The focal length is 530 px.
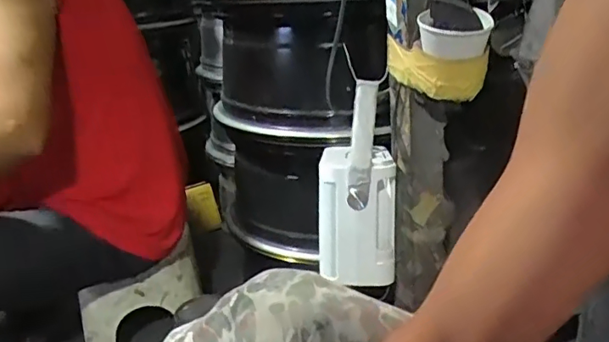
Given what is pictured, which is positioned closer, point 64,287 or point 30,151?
point 30,151

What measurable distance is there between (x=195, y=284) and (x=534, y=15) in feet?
2.517

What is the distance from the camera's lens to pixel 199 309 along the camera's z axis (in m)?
1.000

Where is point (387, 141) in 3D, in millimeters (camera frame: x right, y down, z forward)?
(135, -48, 863)

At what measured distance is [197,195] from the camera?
1.628m

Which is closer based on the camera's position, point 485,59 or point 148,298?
point 485,59

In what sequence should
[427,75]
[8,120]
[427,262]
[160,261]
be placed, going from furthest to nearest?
1. [160,261]
2. [427,262]
3. [8,120]
4. [427,75]

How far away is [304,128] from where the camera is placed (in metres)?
0.863

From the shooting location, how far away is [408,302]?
2.632 ft

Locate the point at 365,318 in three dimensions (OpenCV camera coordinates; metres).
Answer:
(0.050, 0.121, 0.432)

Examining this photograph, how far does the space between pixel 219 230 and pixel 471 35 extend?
110.7cm

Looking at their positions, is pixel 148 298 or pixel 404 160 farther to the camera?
pixel 148 298

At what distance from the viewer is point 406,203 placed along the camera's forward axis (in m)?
0.724

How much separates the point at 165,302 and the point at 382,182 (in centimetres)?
55.3

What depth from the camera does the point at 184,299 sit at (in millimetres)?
1013

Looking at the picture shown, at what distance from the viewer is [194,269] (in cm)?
106.8

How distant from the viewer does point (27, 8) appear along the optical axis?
0.725 meters

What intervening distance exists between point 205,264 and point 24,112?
743 mm

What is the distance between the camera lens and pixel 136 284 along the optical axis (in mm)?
988

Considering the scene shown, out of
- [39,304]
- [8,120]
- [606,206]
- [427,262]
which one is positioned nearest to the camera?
[606,206]

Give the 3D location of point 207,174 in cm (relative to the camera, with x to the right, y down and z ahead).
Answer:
(-36.9, 1.4, 201.2)

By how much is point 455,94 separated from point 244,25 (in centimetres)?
41.2

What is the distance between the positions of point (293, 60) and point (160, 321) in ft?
1.861
